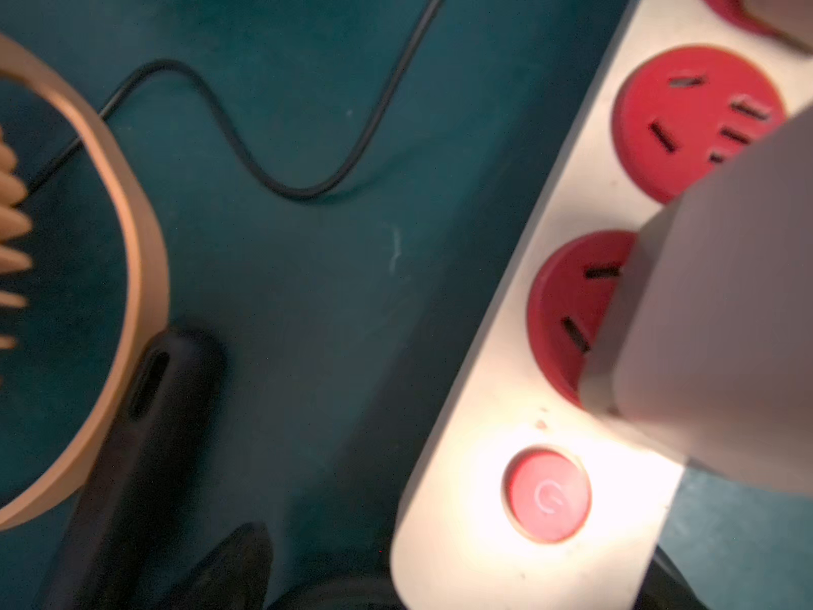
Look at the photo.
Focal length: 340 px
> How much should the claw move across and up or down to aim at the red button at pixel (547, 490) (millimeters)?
24mm to the right, then 31mm up
